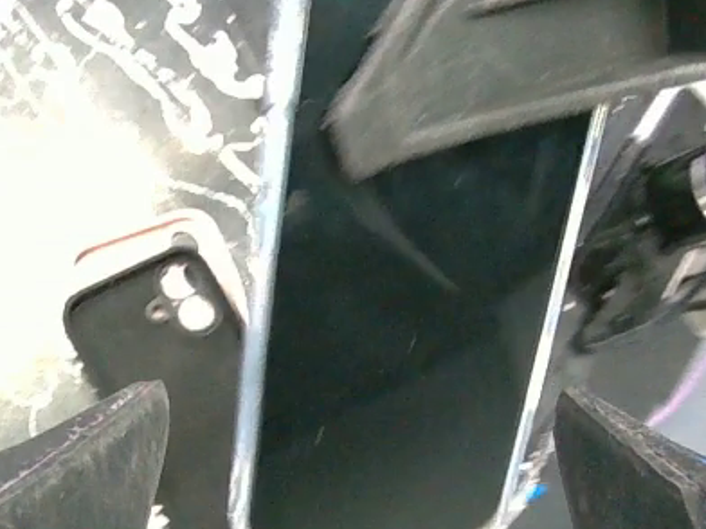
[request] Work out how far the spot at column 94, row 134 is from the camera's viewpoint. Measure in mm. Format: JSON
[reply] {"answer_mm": 366}
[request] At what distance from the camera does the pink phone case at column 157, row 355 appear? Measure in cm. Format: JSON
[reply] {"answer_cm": 33.8}
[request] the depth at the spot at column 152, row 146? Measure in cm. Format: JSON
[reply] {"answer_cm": 37.6}
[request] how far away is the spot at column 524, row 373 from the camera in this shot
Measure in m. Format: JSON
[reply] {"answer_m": 0.172}
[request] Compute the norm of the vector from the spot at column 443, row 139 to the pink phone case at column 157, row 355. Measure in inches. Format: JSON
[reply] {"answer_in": 9.4}
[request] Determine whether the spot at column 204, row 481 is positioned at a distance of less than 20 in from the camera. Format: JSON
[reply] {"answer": true}
